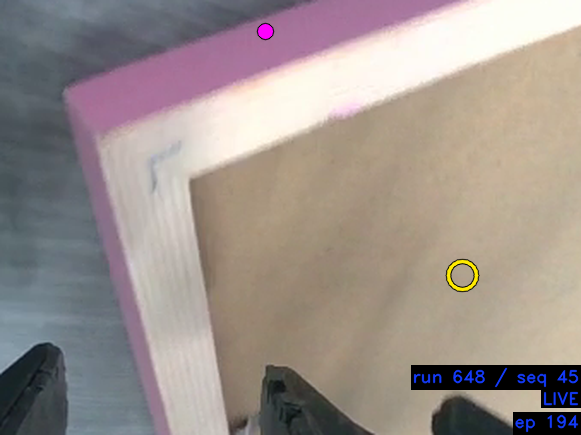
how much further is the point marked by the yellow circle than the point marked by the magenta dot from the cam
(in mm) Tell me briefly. 81 millimeters more distance.
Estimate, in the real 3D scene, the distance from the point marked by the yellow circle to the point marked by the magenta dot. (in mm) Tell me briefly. Close to 112 millimeters.
